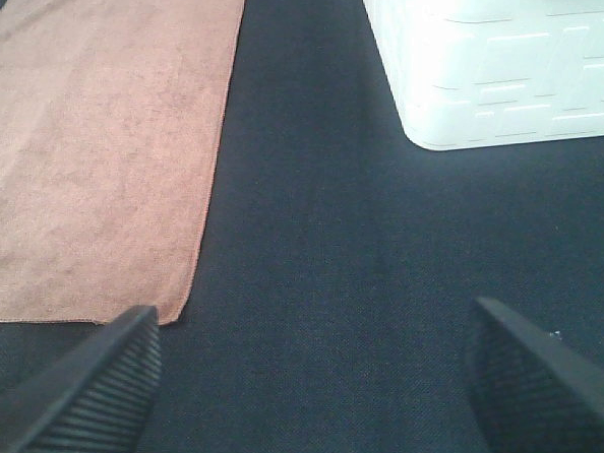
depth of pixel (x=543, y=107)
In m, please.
0.376 m
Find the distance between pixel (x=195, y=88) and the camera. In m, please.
0.513 m
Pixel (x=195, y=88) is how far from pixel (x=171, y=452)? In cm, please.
34.1 cm
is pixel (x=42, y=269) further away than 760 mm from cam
No
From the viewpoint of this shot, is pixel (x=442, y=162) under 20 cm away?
No
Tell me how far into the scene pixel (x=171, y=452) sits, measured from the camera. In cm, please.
31.2 cm
